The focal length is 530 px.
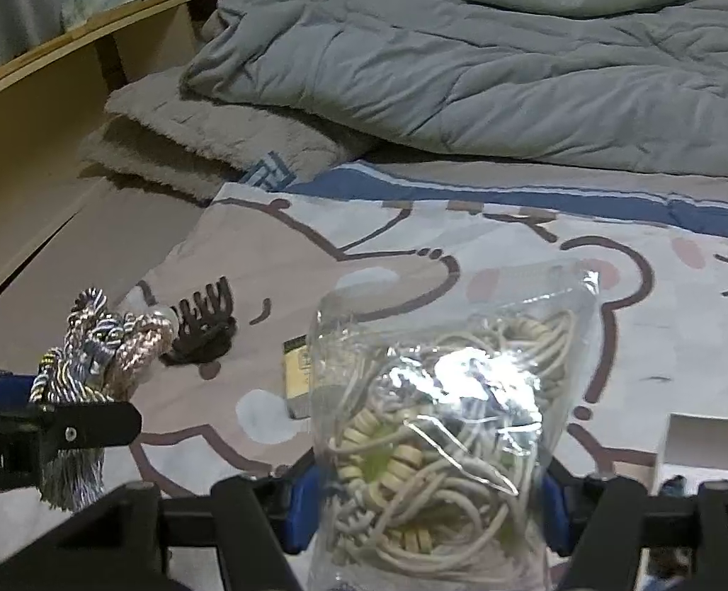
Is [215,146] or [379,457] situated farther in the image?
[215,146]

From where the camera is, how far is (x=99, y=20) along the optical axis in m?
0.789

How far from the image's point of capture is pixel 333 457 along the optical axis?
0.417 ft

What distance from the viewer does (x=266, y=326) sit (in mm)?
511

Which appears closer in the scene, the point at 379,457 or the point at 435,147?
the point at 379,457

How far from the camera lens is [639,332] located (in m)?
0.385

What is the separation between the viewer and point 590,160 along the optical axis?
641 mm

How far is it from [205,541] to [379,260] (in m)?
0.463

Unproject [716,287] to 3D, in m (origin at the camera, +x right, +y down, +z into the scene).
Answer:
(0.317, -0.011, 0.401)

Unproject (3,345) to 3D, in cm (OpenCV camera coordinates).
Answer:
(-48.8, 5.8, 58.4)

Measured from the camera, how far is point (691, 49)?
672 mm

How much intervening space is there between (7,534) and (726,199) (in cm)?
83.1

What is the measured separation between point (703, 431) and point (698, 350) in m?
0.119

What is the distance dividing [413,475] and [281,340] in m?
0.381

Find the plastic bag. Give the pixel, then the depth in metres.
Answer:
[436, 441], 0.122 metres

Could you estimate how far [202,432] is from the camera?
0.411 metres

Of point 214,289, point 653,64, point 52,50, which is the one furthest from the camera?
point 52,50

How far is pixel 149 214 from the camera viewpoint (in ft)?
2.553
